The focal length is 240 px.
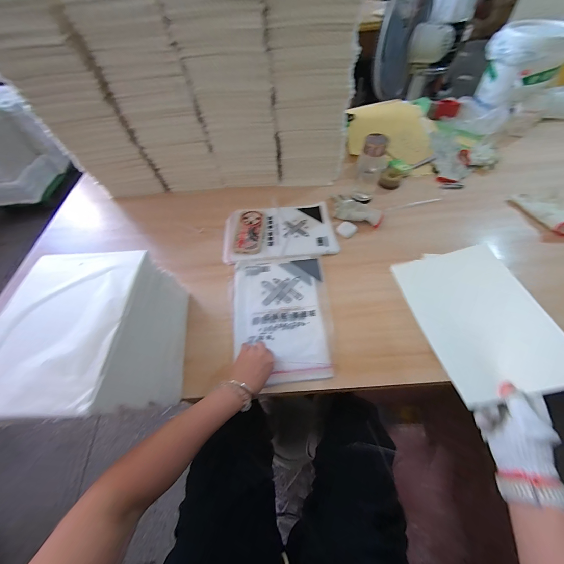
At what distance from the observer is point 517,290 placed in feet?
1.367

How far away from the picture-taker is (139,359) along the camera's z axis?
1.253 feet

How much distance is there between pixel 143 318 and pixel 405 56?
1.402 meters

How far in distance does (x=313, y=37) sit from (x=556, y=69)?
35.07 inches

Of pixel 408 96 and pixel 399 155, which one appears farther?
pixel 408 96

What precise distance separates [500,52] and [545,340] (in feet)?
3.345

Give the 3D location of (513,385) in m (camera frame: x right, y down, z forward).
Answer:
(0.332, 0.149, 0.350)

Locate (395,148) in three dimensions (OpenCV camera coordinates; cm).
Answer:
(41.7, -48.9, 89.6)

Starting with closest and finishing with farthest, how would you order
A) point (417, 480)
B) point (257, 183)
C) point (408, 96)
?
1. point (257, 183)
2. point (417, 480)
3. point (408, 96)

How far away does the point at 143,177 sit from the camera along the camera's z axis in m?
0.834

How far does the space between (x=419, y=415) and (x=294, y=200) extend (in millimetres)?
1064

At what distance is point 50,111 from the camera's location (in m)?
0.582

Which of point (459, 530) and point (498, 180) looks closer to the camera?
point (498, 180)

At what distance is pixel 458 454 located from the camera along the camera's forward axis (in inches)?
36.88

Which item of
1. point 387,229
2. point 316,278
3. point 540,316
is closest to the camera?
point 540,316

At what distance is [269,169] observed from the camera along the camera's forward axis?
812mm

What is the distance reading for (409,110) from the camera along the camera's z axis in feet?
3.281

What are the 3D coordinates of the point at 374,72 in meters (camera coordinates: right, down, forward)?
(0.373, -0.850, 0.989)

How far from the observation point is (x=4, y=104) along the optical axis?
1.494 metres

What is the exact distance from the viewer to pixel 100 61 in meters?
0.545

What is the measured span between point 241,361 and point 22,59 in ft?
2.365

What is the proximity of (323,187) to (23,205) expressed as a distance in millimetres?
2544
